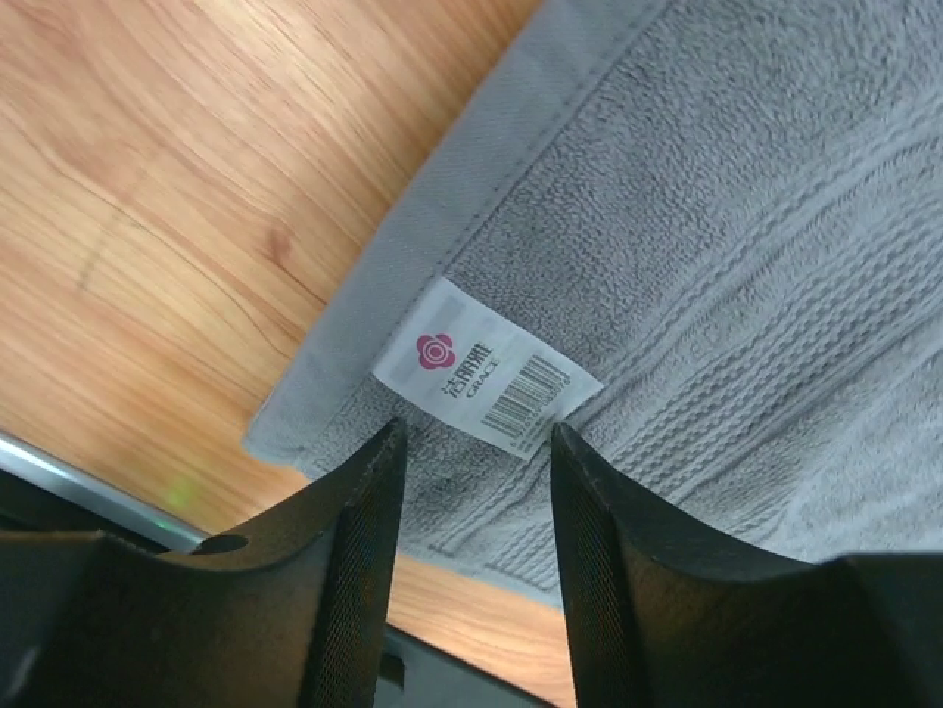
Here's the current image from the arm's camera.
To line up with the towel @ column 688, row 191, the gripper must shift right.
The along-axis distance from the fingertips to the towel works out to 0.02 meters.
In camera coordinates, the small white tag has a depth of 0.14 meters.
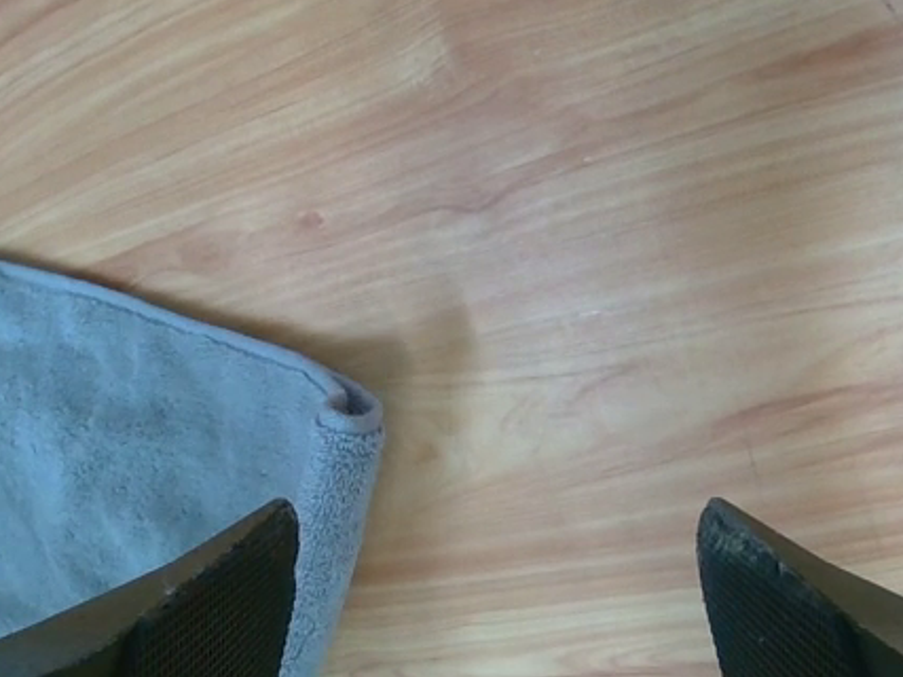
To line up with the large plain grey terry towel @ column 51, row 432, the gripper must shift left.
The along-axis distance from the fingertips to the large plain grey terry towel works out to 0.13 meters.
